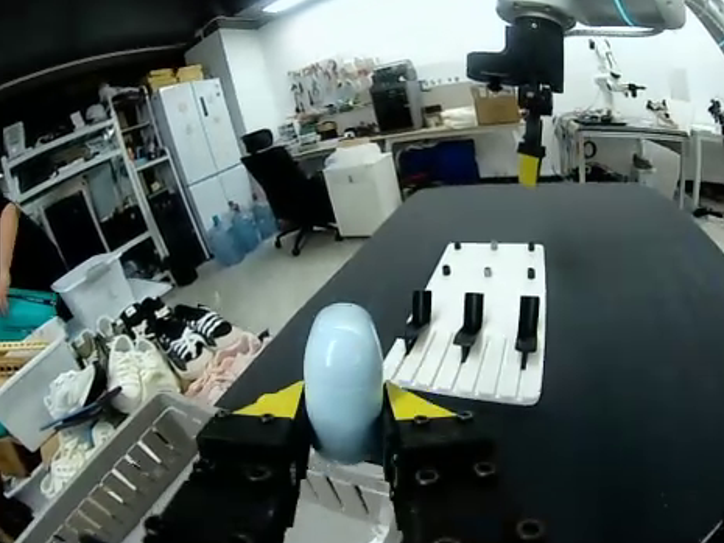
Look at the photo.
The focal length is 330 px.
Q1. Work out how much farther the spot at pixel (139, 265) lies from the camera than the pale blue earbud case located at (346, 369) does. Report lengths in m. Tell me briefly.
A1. Estimated 2.50 m.

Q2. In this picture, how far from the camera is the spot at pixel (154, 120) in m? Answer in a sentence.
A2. I'd estimate 2.58 m.

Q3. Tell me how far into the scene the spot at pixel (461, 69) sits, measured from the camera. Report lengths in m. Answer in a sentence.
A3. I'd estimate 2.56 m.

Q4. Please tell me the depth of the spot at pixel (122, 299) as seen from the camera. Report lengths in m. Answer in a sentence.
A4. The spot at pixel (122, 299) sits about 1.08 m away.

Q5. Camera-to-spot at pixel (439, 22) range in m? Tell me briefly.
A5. Estimated at 2.39 m.

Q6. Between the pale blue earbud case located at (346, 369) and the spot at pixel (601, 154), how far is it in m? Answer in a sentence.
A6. It's about 3.25 m.

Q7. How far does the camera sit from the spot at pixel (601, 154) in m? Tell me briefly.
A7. About 2.25 m from the camera.

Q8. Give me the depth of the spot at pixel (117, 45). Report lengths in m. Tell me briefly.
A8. Approximately 2.13 m.

